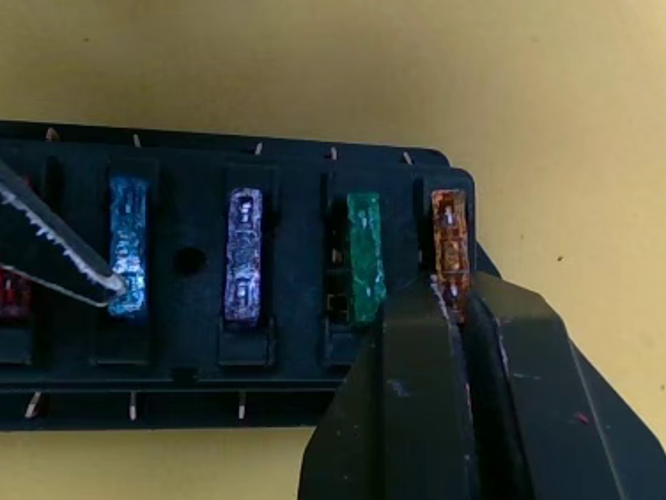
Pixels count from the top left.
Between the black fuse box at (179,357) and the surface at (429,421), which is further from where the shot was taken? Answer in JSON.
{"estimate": "black fuse box at (179,357)"}
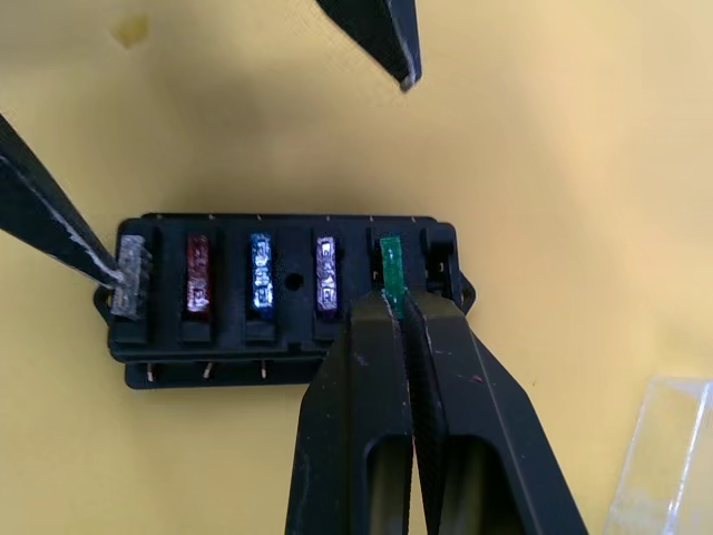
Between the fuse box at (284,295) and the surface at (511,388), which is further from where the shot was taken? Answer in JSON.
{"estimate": "fuse box at (284,295)"}
